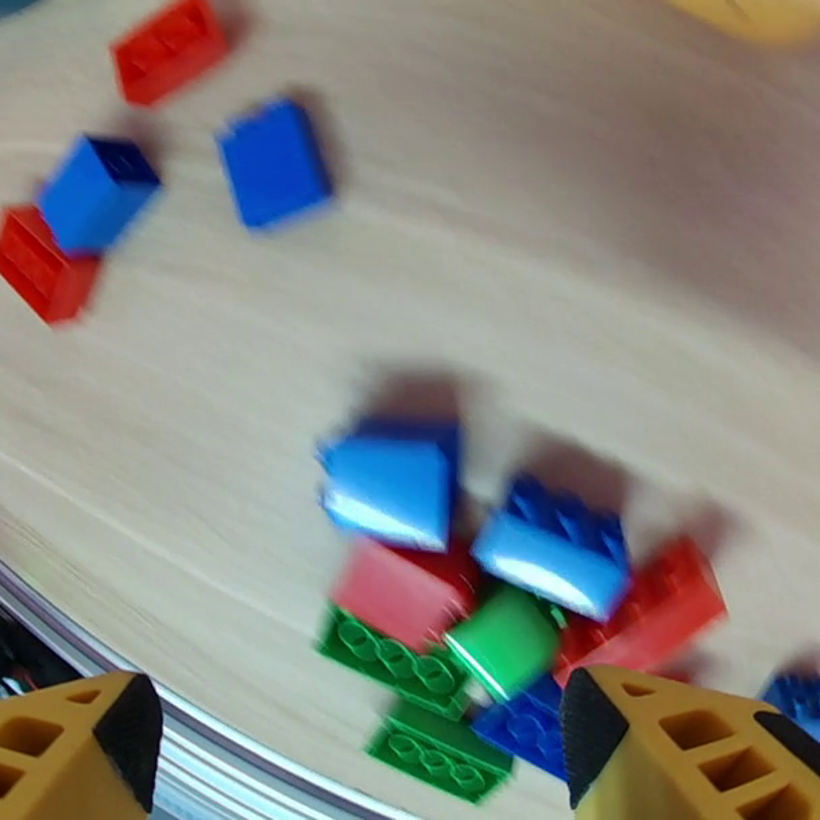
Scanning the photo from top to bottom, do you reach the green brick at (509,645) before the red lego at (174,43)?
No

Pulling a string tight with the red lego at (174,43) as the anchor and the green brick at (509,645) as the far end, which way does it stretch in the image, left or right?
Right

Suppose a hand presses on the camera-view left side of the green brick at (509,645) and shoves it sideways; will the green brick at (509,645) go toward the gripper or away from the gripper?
Away from the gripper

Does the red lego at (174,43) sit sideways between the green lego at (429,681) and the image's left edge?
Yes

